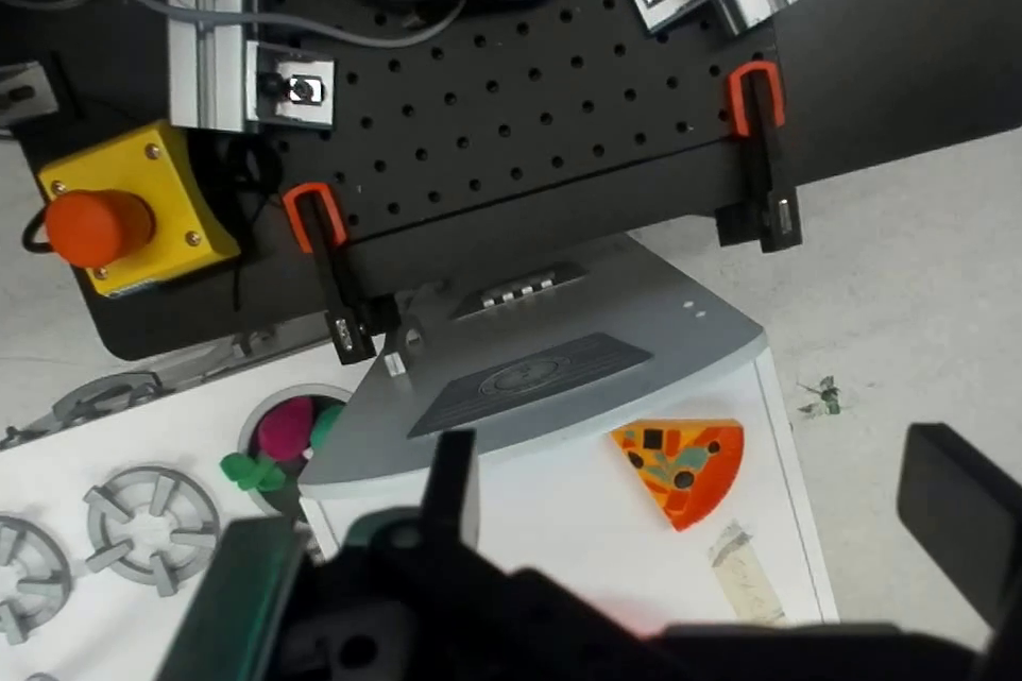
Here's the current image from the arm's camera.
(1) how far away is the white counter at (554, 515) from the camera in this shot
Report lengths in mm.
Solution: 419 millimeters
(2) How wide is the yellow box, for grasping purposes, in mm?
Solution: 80 millimeters
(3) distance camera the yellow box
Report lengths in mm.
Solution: 420 millimeters
